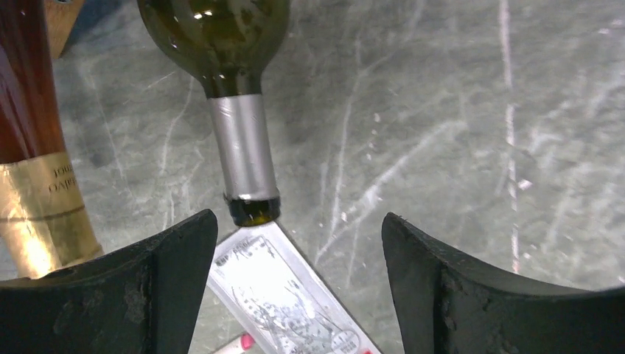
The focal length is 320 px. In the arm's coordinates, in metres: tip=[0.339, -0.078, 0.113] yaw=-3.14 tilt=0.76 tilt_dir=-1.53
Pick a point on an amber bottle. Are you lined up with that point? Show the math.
Amber bottle: pixel (29, 147)
Going straight down, the gripper lands at: (309, 183)
Error right in the image ~ -0.098 m
Error up in the image ~ 0.031 m
Image right, in the arm's axes = (cos(yaw), sin(yaw)) = (cos(-3.14), sin(-3.14)) = (-1.000, -0.002)
Image up, in the arm's axes = (-sin(yaw), cos(yaw)) = (0.002, -1.000)
Move = error right * image right + error up * image up = -0.098 * (-1.000, -0.002) + 0.031 * (0.002, -1.000) = (0.098, -0.031) m
Target = tip + move = (0.339, -0.078) + (0.098, -0.031) = (0.437, -0.109) m
Length of the move = sqrt(0.098**2 + (-0.031)**2) = 0.103 m
Lined up (within 0.02 m)? 0.103 >= 0.02, so no
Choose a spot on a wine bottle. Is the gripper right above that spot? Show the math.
Wine bottle: pixel (240, 147)
Going straight down, the gripper lands at: (309, 183)
Error right in the image ~ -0.032 m
Error up in the image ~ 0.030 m
Image right, in the arm's axes = (cos(yaw), sin(yaw)) = (cos(-3.14), sin(-3.14)) = (-1.000, -0.002)
Image up, in the arm's axes = (-sin(yaw), cos(yaw)) = (0.002, -1.000)
Move = error right * image right + error up * image up = -0.032 * (-1.000, -0.002) + 0.030 * (0.002, -1.000) = (0.032, -0.030) m
Target = tip + move = (0.339, -0.078) + (0.032, -0.030) = (0.371, -0.108) m
Length of the move = sqrt(0.032**2 + (-0.030)**2) = 0.044 m
Lined up (within 0.02 m)? 0.044 >= 0.02, so no
